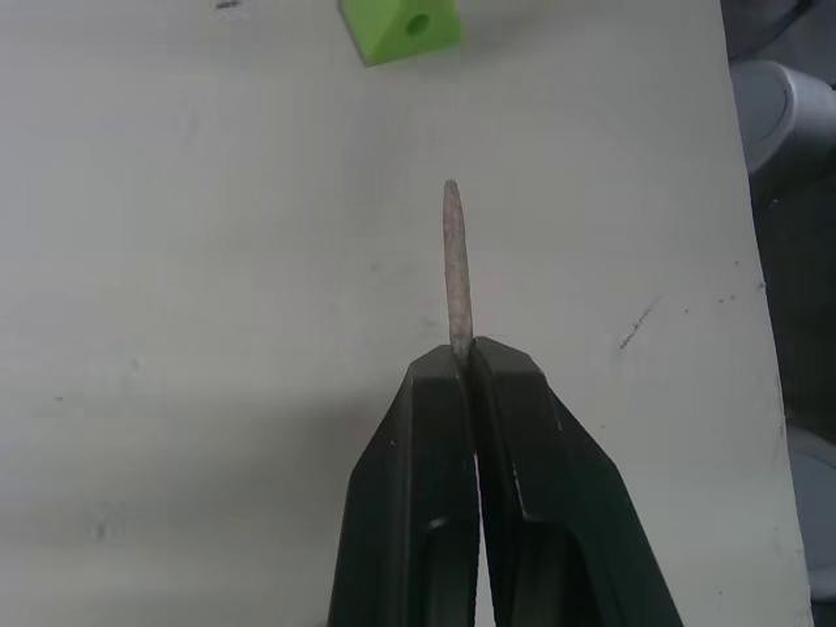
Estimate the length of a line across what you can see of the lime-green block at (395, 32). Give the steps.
Actual size ≈ 3.4 cm
Edges: (349, 32), (460, 32)
Size in pixels = 460 − 349 = 111 px
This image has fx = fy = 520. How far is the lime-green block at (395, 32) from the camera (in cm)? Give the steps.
Distance from the camera = focal length × actual size / size in pixels = 520 × 3.4 / 111 = 15.9 cm
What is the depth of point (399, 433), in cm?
7.2
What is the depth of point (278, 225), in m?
0.136
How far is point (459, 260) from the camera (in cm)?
13.0
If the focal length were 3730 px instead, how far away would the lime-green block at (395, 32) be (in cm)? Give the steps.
Distance from the camera = focal length × actual size / size in pixels = 3730 × 3.4 / 111 = 114.3 cm
